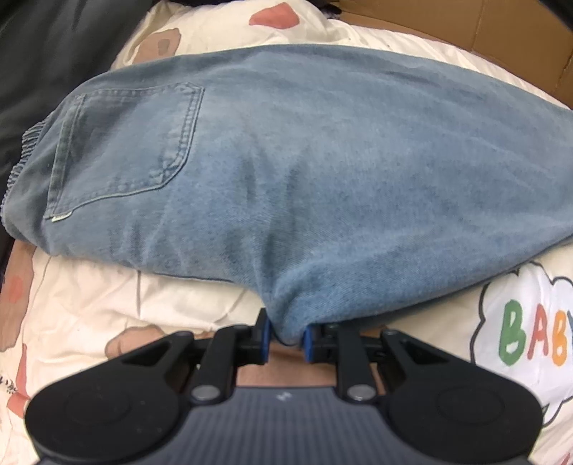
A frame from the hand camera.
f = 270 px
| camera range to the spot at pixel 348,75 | 8.1 inches. |
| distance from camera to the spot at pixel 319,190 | 6.2 inches. |
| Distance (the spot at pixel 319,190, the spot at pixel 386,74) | 6.7 inches. |
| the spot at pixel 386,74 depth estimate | 8.4 inches. |
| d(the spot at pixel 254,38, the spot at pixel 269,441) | 16.2 inches. |
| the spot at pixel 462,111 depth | 7.7 inches. |
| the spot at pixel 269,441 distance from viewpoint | 1.7 inches. |
